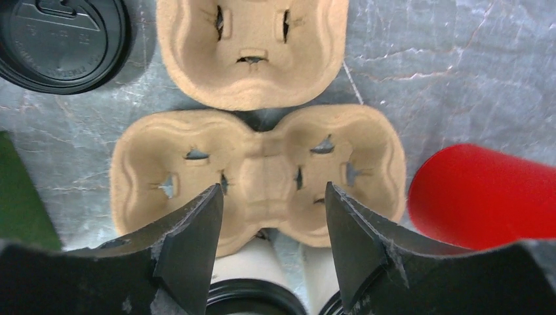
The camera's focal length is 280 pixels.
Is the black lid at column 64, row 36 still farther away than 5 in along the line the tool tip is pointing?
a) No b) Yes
a
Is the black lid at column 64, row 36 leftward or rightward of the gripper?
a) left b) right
a
